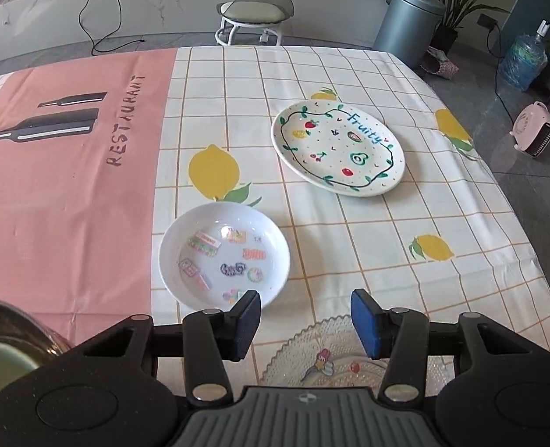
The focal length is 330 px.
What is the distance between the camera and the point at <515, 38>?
about 154.6 cm

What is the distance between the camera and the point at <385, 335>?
about 9.6 cm

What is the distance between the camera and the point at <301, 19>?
about 126.2 cm

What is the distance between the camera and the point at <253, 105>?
about 36.0 cm

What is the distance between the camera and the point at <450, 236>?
about 29.7 cm

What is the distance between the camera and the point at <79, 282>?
about 21.8 cm

